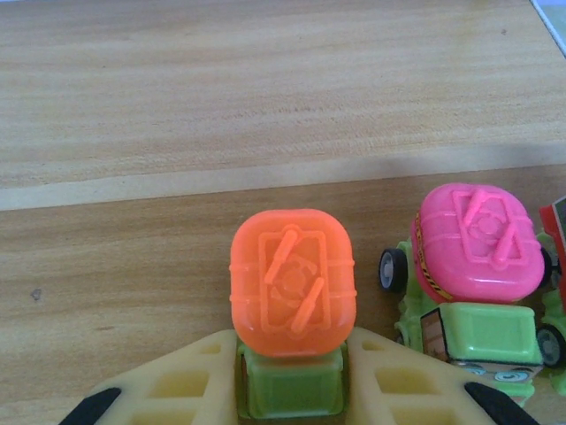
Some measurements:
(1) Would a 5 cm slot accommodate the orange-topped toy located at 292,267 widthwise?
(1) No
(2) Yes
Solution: 2
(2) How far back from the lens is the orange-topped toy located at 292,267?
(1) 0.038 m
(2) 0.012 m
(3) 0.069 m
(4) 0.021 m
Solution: 3
